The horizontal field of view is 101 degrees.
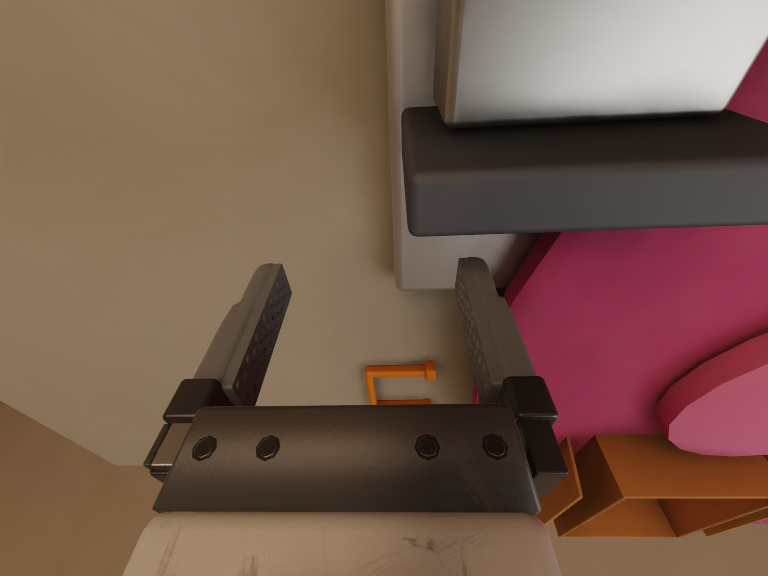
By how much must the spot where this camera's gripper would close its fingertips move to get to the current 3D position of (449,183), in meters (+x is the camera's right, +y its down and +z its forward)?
(0.022, -0.022, -0.049)

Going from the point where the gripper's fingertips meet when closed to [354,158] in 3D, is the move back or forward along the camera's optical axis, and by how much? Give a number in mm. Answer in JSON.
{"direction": "forward", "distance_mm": 31}

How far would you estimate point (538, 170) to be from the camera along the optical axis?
8.0 cm

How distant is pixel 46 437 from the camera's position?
165.9cm

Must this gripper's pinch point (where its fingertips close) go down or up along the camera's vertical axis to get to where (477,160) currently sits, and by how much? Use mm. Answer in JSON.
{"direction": "up", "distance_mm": 29}

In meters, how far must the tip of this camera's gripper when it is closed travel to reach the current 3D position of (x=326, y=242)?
0.077

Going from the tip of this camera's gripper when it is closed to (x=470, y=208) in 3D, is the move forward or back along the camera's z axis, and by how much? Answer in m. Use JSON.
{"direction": "back", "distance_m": 0.044}

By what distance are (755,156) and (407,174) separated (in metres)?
0.085

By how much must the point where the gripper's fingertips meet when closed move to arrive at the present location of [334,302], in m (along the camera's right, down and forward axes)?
(-0.031, 0.016, 0.103)

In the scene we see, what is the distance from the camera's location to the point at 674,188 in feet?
0.267

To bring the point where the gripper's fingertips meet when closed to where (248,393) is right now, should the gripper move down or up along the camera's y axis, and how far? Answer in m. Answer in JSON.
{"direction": "down", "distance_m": 0.037}

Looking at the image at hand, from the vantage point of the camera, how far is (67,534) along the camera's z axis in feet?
4.409

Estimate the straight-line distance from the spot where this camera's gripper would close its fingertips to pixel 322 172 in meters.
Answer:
0.072

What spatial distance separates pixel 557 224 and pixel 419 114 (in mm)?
66

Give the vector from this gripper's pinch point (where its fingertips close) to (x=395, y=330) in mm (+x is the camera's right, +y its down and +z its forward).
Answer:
(15, 39, 124)

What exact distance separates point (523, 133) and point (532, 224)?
31 mm

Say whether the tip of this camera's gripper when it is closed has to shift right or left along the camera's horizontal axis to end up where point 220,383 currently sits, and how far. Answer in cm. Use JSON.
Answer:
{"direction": "left", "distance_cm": 3.9}

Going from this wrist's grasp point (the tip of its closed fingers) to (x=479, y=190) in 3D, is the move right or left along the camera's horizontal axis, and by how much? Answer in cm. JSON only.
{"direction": "right", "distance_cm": 3.0}

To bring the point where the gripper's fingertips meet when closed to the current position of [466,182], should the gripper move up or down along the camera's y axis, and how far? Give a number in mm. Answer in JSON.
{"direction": "up", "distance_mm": 22}

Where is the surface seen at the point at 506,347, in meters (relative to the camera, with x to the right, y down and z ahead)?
(0.035, 0.017, 0.089)
